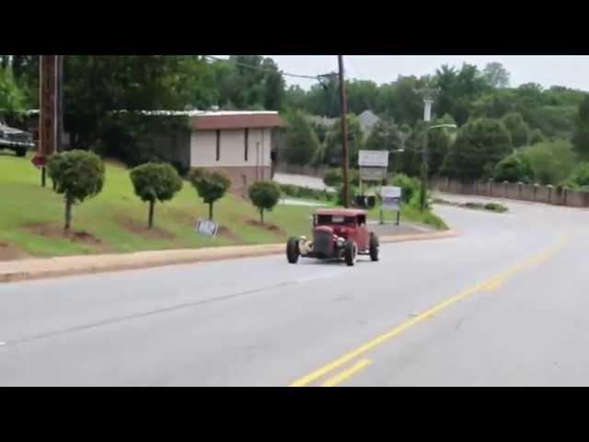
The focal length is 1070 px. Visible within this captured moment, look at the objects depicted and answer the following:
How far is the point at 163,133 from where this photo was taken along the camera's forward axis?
2721 inches

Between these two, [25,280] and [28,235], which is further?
[28,235]

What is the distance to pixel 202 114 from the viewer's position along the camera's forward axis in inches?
2840

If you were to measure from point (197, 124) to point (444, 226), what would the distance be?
65.3 ft

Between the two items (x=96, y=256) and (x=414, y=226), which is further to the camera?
(x=414, y=226)

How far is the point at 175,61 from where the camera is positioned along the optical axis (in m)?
67.2

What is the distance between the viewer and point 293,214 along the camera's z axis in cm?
5788

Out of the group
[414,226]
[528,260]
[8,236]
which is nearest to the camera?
[8,236]

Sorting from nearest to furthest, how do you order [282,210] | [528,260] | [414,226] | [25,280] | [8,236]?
[25,280]
[8,236]
[528,260]
[282,210]
[414,226]

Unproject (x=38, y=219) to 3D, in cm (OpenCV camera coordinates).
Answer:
(-749, -4, 3127)

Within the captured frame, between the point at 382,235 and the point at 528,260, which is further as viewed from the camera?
the point at 382,235

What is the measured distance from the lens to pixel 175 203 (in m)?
44.5

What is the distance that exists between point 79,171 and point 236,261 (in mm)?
6157

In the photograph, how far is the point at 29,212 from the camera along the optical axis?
32.2m

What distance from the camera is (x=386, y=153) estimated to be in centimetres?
7769

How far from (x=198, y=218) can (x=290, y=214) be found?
16.1 metres

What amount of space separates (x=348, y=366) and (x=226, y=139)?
194 feet

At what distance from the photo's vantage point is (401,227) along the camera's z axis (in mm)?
69938

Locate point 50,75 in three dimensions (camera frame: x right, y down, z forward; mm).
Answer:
(-8388, -4976, 36719)

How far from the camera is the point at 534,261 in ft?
126

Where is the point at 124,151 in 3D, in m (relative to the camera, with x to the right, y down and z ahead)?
(-10.83, -4.43, 68.25)

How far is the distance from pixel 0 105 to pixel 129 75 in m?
8.33

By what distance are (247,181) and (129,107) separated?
30.2 ft
